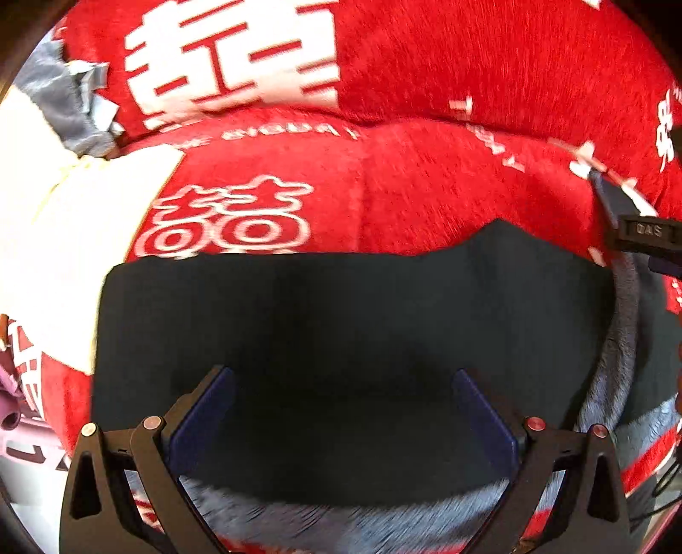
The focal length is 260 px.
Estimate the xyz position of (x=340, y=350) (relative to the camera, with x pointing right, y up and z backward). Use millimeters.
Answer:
(-1, -32, -138)

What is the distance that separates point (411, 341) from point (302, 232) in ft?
0.415

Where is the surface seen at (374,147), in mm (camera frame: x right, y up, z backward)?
(43, 186, -307)

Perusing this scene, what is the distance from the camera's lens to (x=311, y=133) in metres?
0.303

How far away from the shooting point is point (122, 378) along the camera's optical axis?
0.116m

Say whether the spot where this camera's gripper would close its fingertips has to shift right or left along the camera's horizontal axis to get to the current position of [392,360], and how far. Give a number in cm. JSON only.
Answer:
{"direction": "right", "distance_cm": 2.7}

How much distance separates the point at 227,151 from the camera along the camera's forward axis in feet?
0.883

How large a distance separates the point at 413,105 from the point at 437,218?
0.763ft

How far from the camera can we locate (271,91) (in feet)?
1.018

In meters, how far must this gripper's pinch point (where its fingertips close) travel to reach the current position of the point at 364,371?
0.015

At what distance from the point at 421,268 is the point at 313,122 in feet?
0.961

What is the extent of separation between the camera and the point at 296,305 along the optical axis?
14.7 cm

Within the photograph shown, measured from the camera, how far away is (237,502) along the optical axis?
90 mm

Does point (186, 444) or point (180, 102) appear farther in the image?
point (180, 102)

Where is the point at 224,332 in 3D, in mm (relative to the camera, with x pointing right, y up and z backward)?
(-65, -23, -137)

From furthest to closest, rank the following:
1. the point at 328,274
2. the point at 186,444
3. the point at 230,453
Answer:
the point at 328,274 → the point at 230,453 → the point at 186,444

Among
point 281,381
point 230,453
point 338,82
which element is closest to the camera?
point 230,453

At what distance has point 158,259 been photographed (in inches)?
6.05

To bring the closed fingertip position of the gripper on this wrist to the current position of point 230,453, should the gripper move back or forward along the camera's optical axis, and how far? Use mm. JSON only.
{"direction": "back", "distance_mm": 28}

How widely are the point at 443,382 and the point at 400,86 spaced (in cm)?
37.4

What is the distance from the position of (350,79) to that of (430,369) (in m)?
0.379

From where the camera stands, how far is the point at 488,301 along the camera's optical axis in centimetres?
14.4

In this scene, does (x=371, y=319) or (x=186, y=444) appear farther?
(x=371, y=319)

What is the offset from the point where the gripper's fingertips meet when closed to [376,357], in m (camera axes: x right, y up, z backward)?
(0.018, -0.001, -0.006)

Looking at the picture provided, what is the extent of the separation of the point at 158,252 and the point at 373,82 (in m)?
0.347

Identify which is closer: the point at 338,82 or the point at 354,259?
the point at 354,259

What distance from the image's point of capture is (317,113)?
33.7 centimetres
